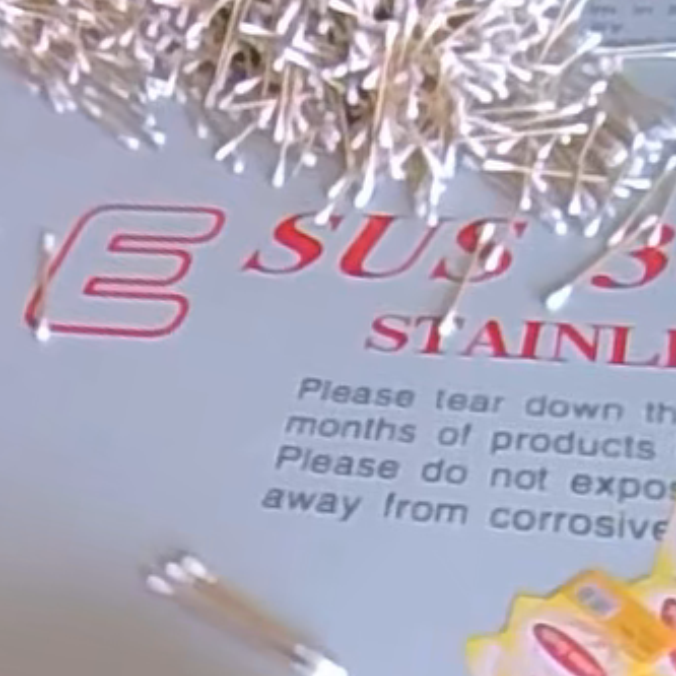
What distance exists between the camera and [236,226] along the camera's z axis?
1.937 ft

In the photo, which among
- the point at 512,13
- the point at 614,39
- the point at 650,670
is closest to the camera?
the point at 650,670

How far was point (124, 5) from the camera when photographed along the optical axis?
69.8 cm

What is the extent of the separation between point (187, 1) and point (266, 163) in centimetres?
11.7

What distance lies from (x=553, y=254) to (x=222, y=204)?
0.511 feet

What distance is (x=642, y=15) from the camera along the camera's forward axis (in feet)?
2.29

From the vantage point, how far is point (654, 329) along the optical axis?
1.659 feet

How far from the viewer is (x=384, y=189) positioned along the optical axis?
0.59 metres

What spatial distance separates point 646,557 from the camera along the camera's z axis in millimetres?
427

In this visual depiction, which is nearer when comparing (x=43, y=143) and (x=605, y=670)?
(x=605, y=670)

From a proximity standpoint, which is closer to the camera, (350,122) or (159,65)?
(350,122)

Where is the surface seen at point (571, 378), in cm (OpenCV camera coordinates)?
(8.7, 1.5, 49.1)

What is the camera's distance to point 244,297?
21.77 inches

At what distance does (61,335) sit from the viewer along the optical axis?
542 millimetres

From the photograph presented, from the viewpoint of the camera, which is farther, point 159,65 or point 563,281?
point 159,65

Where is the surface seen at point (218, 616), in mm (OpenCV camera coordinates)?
(-38, 89, 420)

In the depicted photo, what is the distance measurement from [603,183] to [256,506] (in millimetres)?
227

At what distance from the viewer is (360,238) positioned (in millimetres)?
577

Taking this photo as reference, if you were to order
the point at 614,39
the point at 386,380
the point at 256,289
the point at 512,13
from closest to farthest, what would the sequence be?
the point at 386,380, the point at 256,289, the point at 512,13, the point at 614,39

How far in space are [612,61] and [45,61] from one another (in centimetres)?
30.0

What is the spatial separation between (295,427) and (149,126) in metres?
0.23

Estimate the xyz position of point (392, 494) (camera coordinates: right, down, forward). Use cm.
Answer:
(1.9, 5.4, 45.8)

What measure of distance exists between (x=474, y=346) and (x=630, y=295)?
0.221 ft
